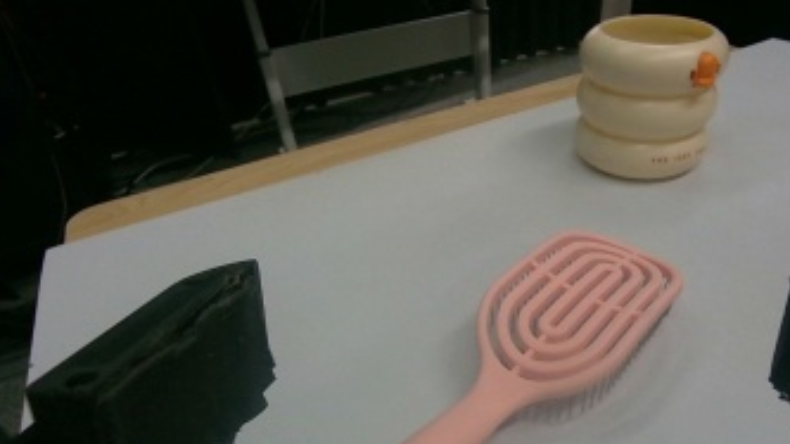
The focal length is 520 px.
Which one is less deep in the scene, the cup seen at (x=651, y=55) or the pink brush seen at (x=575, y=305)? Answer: the pink brush
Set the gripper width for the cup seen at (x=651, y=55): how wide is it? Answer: 9.5 centimeters
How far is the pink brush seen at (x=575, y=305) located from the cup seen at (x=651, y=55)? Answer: 19.0 centimeters
